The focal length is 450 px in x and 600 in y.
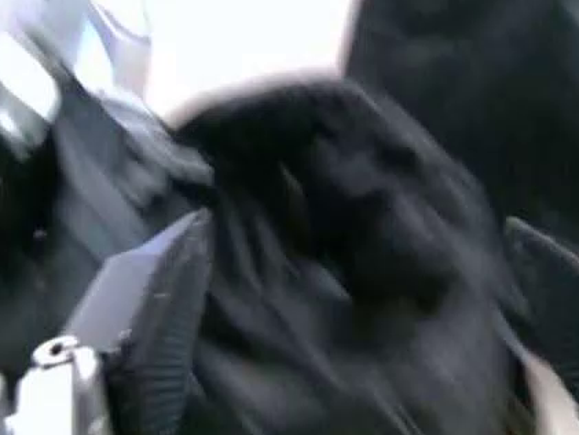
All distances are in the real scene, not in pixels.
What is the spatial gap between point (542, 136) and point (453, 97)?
0.268 feet

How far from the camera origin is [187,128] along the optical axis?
30.0cm

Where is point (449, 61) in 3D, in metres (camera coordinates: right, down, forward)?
(0.146, -0.107, 0.405)

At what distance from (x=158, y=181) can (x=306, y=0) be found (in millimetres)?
341

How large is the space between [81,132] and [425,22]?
1.017 ft

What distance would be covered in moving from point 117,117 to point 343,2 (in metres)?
0.33

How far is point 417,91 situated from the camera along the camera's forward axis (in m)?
0.42

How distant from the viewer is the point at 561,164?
343 millimetres

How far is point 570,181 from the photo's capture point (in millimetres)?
339

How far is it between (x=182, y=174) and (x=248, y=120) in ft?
0.17

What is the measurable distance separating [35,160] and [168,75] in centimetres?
48.8

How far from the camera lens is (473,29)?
0.39 metres

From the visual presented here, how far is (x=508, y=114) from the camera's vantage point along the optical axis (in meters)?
0.37

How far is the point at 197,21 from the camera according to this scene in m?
0.69

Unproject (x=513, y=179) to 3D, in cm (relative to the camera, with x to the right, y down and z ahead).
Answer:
(18.8, -2.4, 36.8)

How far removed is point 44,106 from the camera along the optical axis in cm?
26.5

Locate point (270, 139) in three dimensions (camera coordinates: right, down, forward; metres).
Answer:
(-0.013, -0.039, 0.302)

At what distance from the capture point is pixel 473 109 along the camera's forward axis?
390 millimetres
